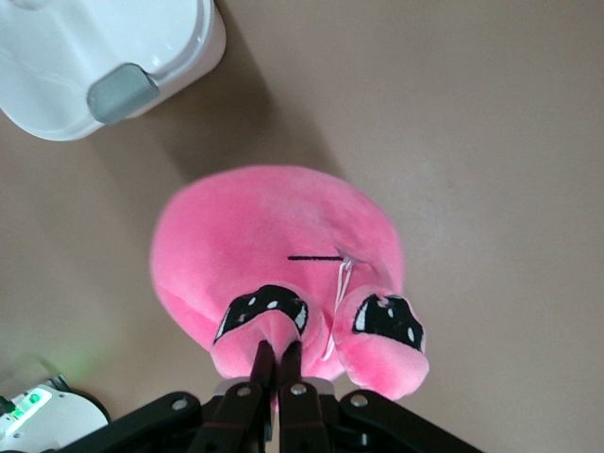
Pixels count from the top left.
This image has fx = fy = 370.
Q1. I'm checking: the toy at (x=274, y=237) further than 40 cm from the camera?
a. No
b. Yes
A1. a

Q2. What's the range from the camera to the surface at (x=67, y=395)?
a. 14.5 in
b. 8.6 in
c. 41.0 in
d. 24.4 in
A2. d

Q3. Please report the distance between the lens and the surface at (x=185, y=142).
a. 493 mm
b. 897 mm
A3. a

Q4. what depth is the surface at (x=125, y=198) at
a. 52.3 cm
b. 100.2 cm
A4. a

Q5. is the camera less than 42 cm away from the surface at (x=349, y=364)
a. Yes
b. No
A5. a

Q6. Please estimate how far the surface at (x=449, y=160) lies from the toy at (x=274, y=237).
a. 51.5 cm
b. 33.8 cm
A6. b

